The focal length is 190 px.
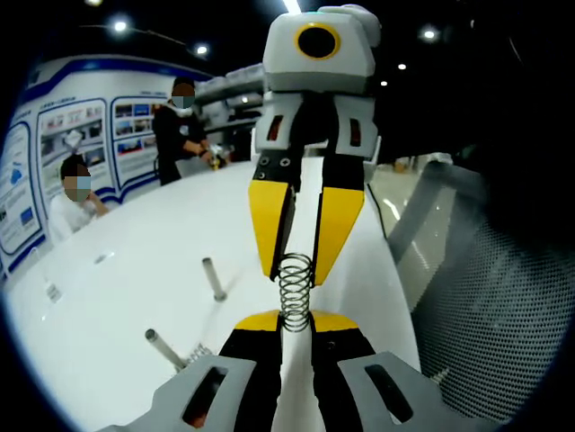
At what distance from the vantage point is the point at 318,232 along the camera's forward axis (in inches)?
3.46

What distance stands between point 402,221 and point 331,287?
167mm

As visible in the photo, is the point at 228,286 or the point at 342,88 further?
the point at 228,286

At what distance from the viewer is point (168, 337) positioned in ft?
0.485

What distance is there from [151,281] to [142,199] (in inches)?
32.17

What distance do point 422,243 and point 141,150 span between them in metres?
2.686

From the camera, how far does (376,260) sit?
0.259 meters

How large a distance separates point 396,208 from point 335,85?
2.435 meters

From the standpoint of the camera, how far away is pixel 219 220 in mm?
438

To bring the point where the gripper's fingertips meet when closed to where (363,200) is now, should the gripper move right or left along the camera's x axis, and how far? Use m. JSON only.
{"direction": "right", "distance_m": 0.030}

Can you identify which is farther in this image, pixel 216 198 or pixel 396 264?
pixel 216 198

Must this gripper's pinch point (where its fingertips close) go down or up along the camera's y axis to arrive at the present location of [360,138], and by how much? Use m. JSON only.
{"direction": "up", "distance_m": 0.107}

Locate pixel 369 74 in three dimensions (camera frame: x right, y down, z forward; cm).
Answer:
(5.2, -9.8, 9.1)

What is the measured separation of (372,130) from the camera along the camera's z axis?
0.100m

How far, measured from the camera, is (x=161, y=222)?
1.476ft

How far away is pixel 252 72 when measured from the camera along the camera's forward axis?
1.855 metres

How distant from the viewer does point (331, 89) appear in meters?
0.110

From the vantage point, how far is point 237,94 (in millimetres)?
2323

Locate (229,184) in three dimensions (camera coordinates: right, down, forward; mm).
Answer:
(-273, -161, 805)

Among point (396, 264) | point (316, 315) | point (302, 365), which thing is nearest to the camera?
point (316, 315)

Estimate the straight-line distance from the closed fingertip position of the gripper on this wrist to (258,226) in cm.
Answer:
6.5

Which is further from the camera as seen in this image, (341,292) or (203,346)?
(341,292)

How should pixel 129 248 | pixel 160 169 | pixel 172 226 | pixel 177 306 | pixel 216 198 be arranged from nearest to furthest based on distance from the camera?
pixel 177 306, pixel 129 248, pixel 172 226, pixel 216 198, pixel 160 169

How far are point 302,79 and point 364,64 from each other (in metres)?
0.044

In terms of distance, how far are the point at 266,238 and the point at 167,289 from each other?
0.229m

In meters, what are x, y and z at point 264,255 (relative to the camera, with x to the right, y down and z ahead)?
(-0.012, 0.016, 0.088)

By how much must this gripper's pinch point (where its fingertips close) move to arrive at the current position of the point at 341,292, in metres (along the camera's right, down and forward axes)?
(0.057, 0.027, 0.096)
